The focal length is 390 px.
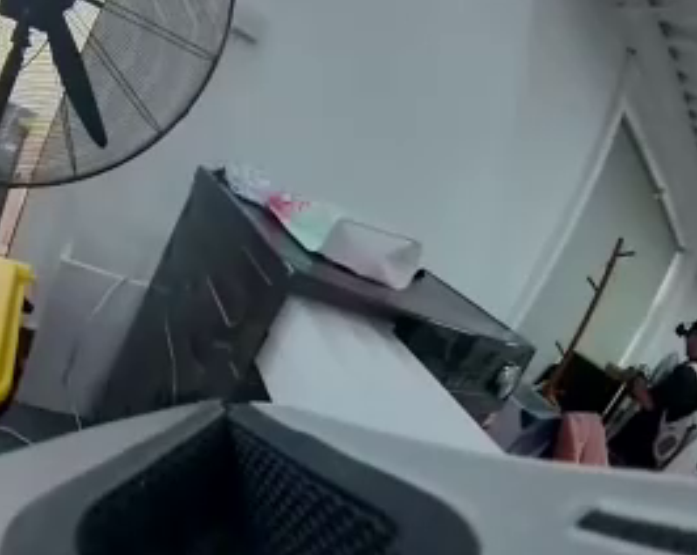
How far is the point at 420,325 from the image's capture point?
54.9 centimetres

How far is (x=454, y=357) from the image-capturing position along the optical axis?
0.607 meters

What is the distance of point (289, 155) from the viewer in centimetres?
114.4

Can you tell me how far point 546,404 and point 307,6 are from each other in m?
1.973

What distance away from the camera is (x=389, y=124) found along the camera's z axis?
1.289 m

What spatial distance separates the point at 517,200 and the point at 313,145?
3.747ft

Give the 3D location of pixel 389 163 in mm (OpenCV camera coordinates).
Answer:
(149, -387, 1356)

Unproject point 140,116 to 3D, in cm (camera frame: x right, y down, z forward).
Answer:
(-40.5, -32.2, 66.6)

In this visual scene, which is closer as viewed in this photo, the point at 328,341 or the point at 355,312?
the point at 328,341

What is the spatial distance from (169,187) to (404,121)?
32.30 inches

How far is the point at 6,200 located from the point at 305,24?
3.881 feet

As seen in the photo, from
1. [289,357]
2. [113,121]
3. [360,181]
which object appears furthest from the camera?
[360,181]

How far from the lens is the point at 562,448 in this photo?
5.939 feet

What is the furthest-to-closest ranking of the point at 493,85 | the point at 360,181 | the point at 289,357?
the point at 493,85 → the point at 360,181 → the point at 289,357

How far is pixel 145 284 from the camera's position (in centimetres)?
88.0

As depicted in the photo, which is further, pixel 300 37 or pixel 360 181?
pixel 360 181

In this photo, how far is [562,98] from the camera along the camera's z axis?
70.24 inches

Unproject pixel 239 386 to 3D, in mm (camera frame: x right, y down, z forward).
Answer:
(-120, 128, 442)

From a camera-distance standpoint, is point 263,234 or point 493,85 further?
point 493,85

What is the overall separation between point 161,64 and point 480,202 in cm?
142.6

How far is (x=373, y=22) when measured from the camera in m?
1.099

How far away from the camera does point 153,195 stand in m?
0.968

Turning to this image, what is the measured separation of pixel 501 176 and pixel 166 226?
1.413 metres
